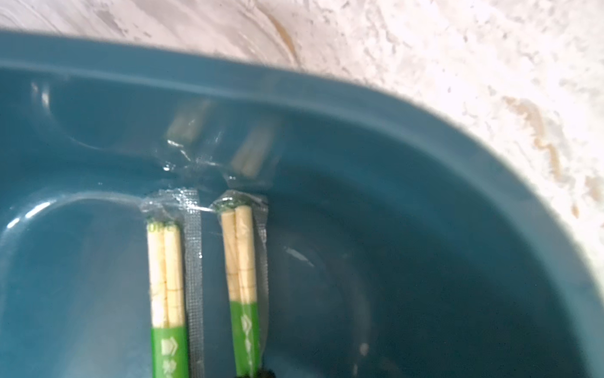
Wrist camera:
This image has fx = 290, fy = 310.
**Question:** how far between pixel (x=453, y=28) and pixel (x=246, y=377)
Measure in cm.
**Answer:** Pixel (x=453, y=28) and pixel (x=246, y=377) are 13.0cm apart.

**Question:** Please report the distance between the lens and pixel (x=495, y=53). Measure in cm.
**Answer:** Seen from the camera, pixel (x=495, y=53) lies at a depth of 12.0cm.

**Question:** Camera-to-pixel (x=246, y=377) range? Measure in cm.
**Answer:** Measured from the camera, pixel (x=246, y=377) is 8.0cm away.

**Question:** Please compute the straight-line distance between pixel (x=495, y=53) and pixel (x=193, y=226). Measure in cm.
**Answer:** The distance from pixel (x=495, y=53) to pixel (x=193, y=226) is 12.0cm.

